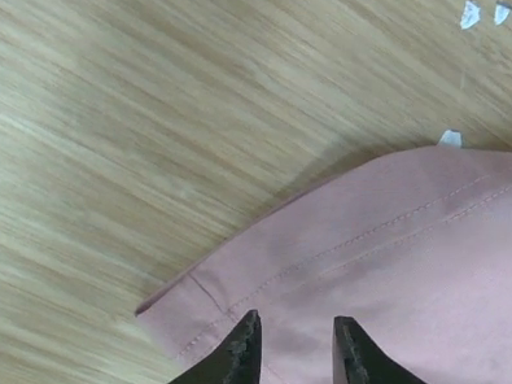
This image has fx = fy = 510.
Measured from the fingertips, the pink cloth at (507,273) is 9 cm away.
